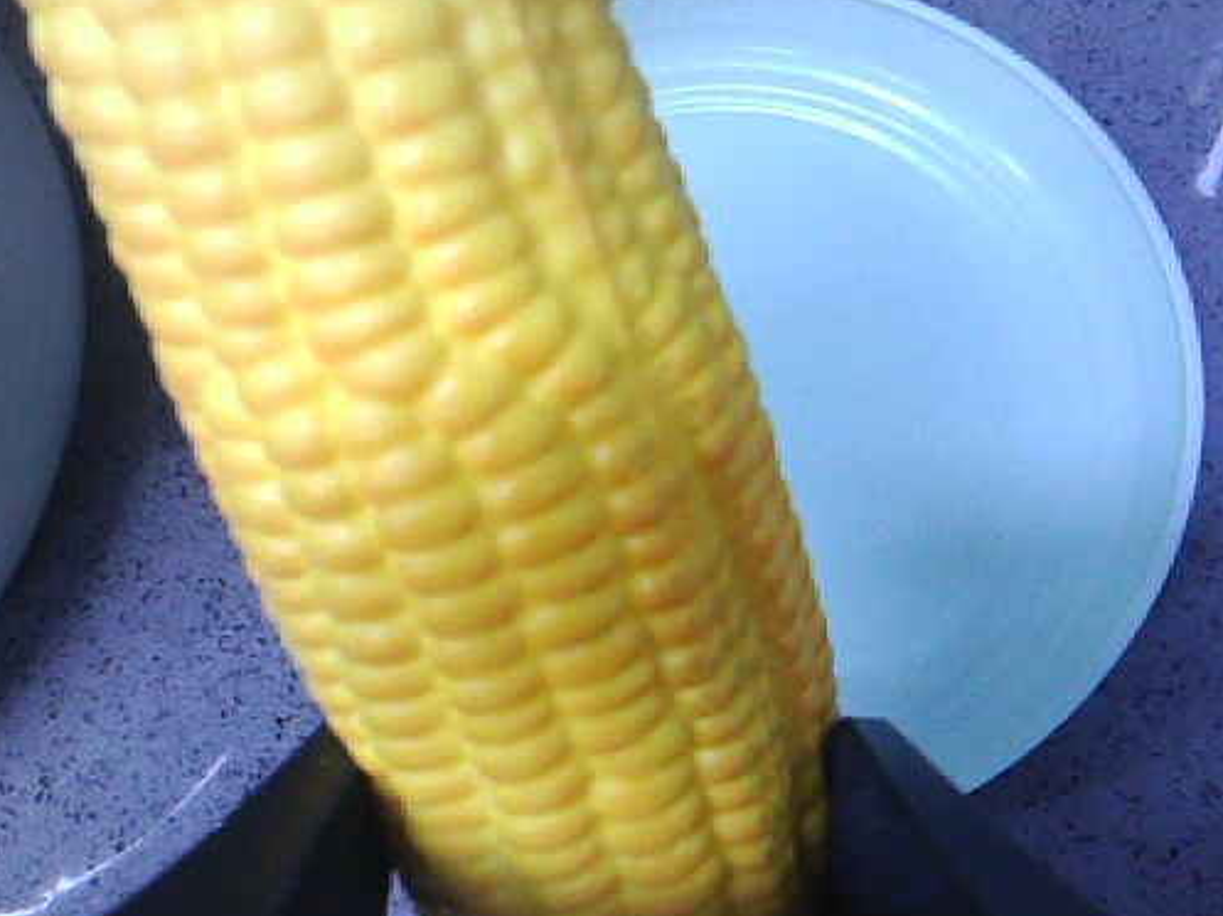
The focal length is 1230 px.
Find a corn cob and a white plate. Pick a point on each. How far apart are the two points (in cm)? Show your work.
Corn cob: pixel (387, 193), depth ~ 8.3 cm
White plate: pixel (946, 257), depth ~ 27.8 cm
Difference across the image ~ 9.7 cm
Depth difference = 27.8 - 8.3 = 19.5 cm
Straight-line distance = sqrt(difference across the image**2 + depth difference**2) = sqrt(9.7**2 + 19.5**2) = 21.8 cm
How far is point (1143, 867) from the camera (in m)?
0.243
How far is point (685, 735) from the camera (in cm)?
10.0
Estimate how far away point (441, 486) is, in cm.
9.0
